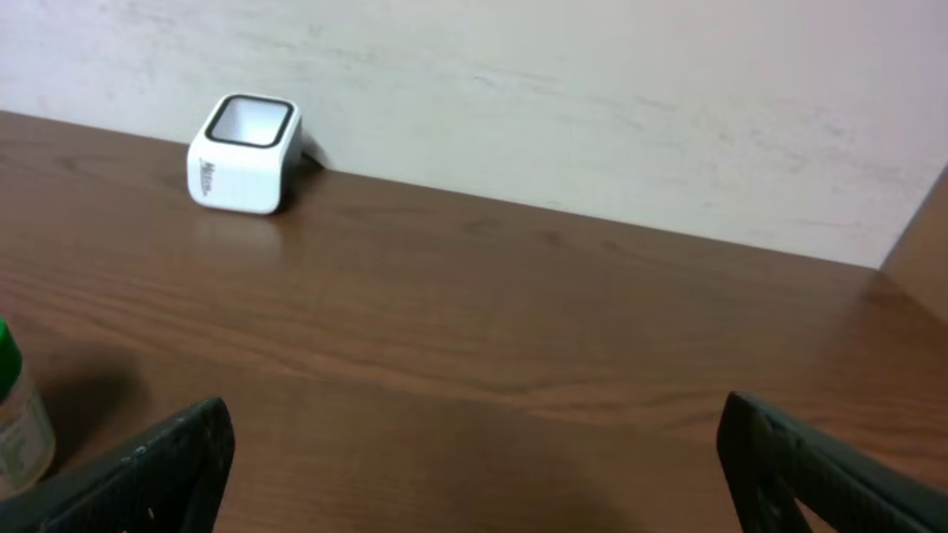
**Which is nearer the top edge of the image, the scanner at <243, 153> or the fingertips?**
The scanner at <243, 153> is nearer the top of the image than the fingertips.

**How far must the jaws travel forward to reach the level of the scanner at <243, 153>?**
38.3 centimeters along the approach axis.

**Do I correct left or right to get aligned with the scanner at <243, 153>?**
Should be left.

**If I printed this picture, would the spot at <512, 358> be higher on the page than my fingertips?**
Yes.

